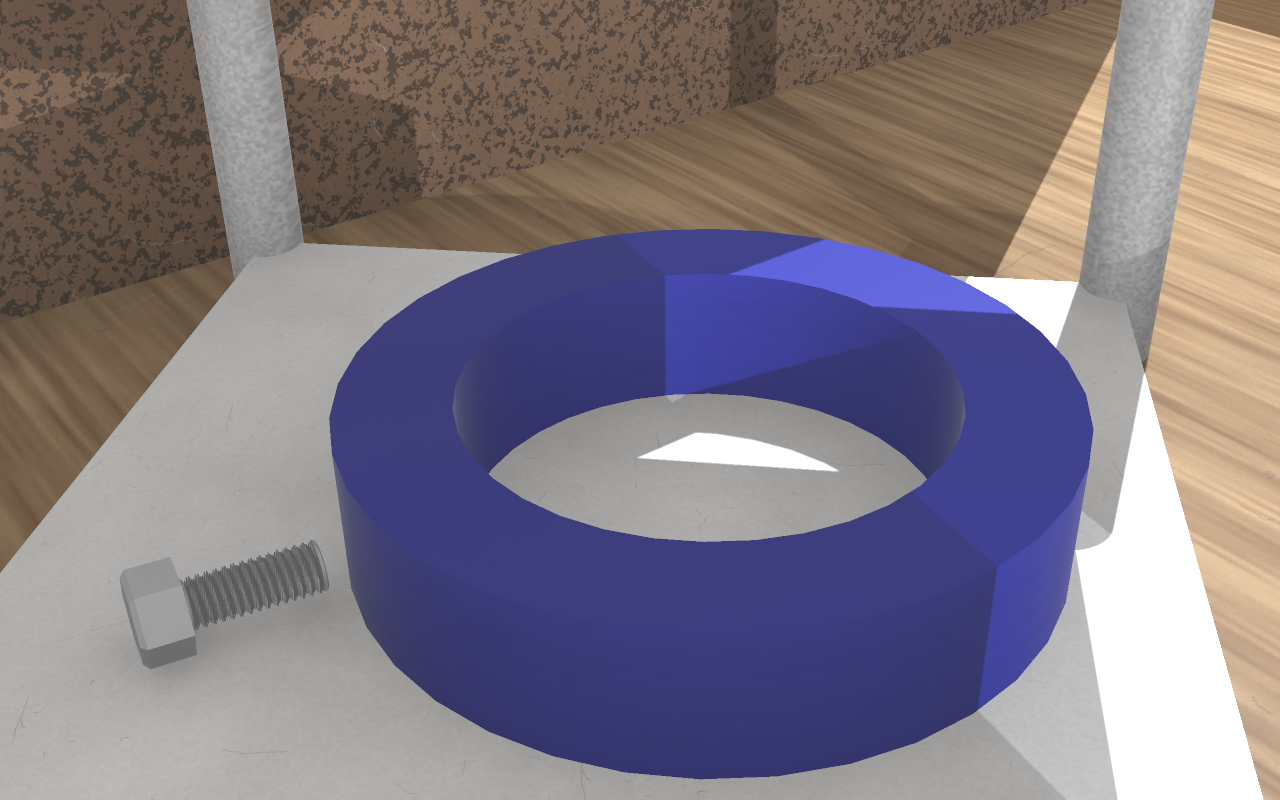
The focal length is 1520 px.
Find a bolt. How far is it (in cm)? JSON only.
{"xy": [211, 597], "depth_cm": 21.3}
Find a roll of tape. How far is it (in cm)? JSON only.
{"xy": [716, 615], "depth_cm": 18.3}
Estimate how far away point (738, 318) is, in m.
0.264
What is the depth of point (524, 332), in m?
0.250
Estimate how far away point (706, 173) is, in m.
0.394
